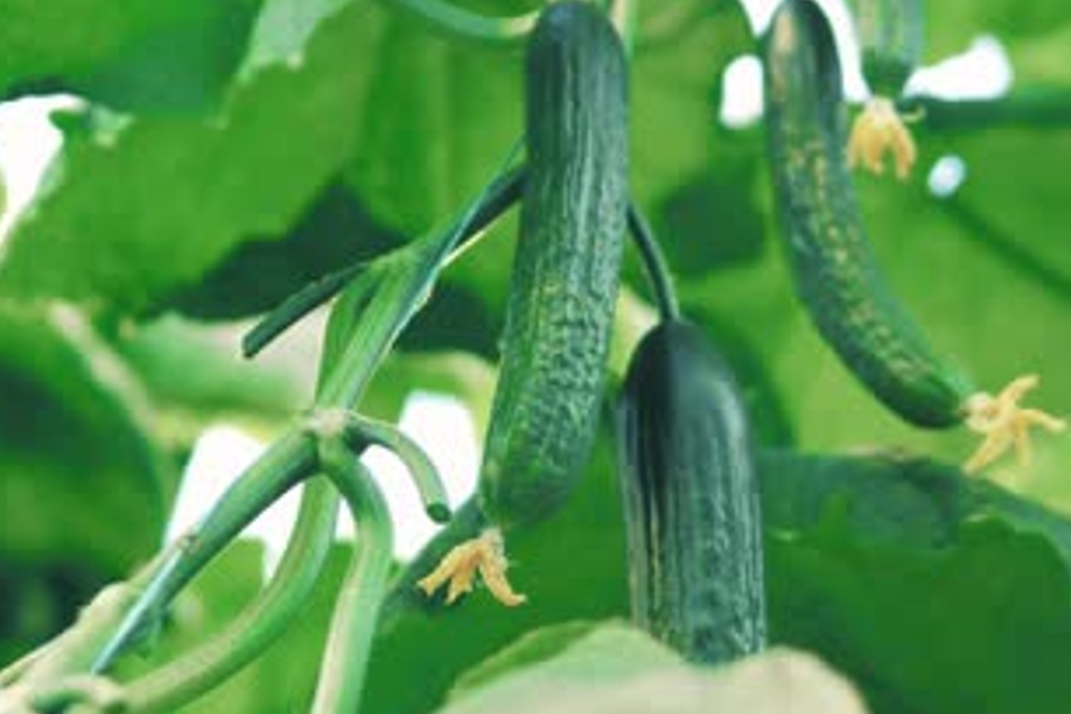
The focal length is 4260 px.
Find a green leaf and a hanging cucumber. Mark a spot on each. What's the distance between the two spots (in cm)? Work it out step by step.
Green leaf: pixel (985, 274), depth ≈ 121.9 cm
Hanging cucumber: pixel (558, 288), depth ≈ 81.4 cm
Difference in the image plane ≈ 12.7 cm
Depth difference = 121.9 − 81.4 = 40.5 cm
Straight-line distance = √(difference in the image plane² + depth difference²) = √(12.7² + 40.5²) = 42.4 cm
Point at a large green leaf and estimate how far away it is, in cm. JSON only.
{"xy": [362, 110], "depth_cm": 111.2}
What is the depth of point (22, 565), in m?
1.25
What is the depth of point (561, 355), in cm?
80.6
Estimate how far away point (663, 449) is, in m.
0.84
